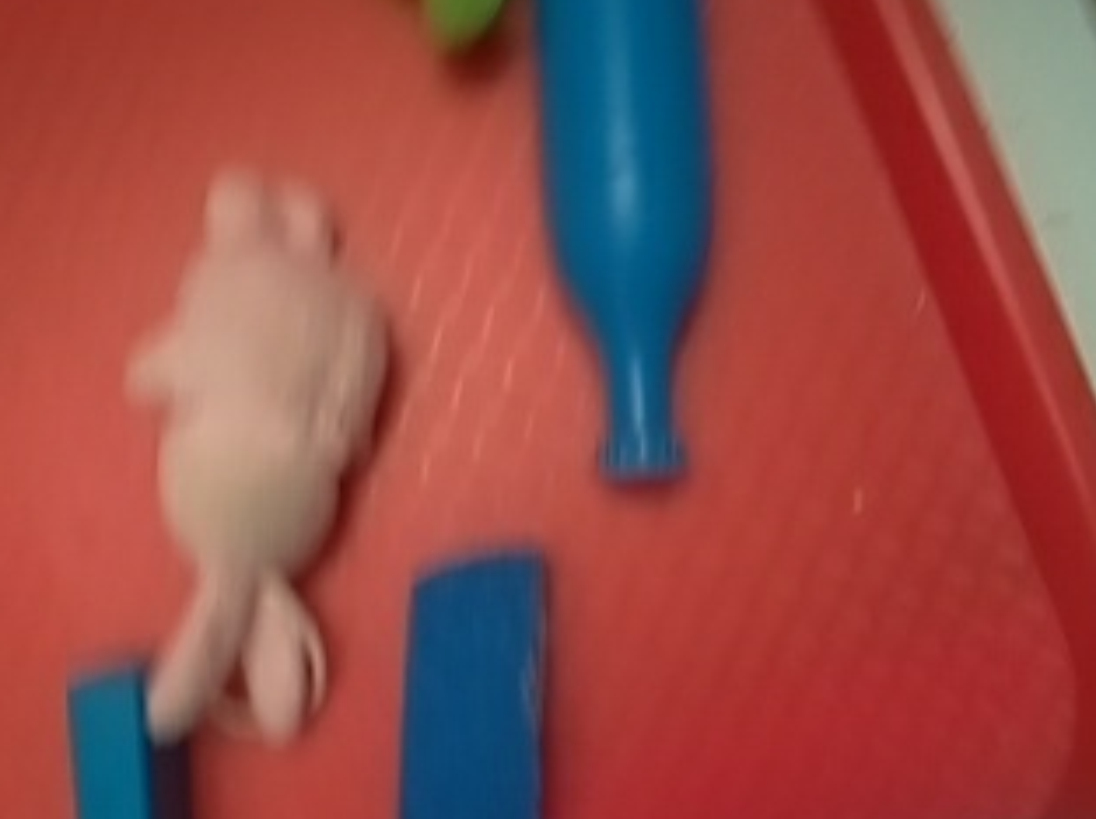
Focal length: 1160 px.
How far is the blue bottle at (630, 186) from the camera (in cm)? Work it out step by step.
True span ≈ 3.1 cm
Edge pixels: (549, 191), (709, 182)
Apparent span = √((709 − 549)² + (191 − 182)²) = 160 px
Distance = focal length × true span ÷ apparent span = 1160 × 3.1 ÷ 160 = 22.5 cm
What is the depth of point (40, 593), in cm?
25.3
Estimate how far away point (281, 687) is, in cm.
23.6
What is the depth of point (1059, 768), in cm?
23.7
